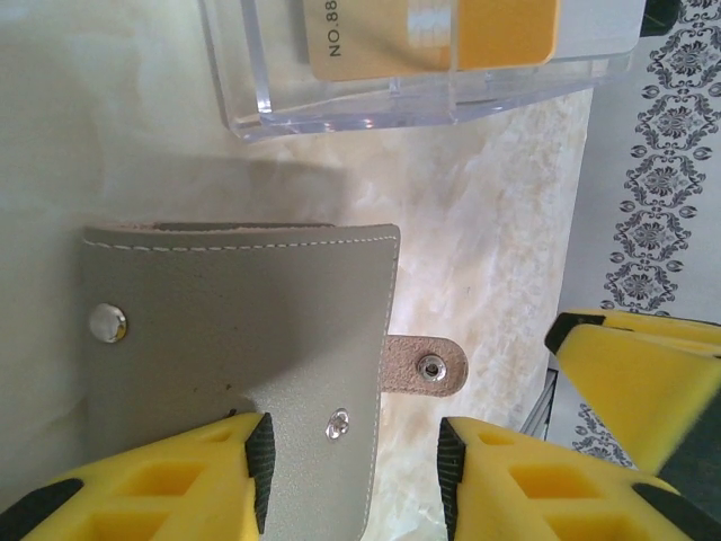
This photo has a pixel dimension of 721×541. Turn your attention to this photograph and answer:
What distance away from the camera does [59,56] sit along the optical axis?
7.0cm

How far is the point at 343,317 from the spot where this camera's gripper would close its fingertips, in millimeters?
31

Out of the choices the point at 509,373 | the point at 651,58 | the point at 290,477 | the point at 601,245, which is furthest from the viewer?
the point at 601,245

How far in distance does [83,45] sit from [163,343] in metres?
0.05

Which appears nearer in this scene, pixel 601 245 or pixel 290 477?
pixel 290 477

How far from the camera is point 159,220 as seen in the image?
9.0cm

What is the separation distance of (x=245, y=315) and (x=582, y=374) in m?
0.10

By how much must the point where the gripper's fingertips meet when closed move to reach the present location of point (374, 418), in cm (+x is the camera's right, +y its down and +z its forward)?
(0.6, 0.9, 4.0)

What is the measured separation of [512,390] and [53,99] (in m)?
0.39

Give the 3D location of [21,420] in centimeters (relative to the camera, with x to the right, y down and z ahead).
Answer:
(-5.7, 2.5, 7.6)

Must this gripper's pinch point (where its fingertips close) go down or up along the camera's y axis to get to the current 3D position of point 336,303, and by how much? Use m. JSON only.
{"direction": "up", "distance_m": 0.027}

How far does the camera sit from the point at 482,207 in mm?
239

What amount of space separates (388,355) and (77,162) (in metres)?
0.10

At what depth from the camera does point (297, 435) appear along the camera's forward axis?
0.347 ft

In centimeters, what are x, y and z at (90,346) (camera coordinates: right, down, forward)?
(-4.6, 1.3, 7.8)

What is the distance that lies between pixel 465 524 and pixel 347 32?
103 millimetres

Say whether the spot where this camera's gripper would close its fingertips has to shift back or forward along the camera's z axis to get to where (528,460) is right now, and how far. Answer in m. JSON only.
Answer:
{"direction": "back", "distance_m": 0.023}

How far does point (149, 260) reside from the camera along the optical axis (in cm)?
7.3

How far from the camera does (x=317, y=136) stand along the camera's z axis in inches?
4.82

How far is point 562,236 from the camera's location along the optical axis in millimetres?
437

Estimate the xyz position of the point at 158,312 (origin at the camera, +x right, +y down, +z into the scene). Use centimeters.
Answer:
(-3.3, 0.7, 7.5)

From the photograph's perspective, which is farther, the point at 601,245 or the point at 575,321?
the point at 601,245

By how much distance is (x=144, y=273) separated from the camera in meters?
0.07

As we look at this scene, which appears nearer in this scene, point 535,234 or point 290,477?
point 290,477

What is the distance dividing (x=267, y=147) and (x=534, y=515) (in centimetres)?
9.3

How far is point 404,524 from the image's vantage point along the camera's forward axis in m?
0.24

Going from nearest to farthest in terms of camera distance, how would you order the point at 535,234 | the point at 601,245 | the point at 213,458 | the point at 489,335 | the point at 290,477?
the point at 213,458
the point at 290,477
the point at 489,335
the point at 535,234
the point at 601,245
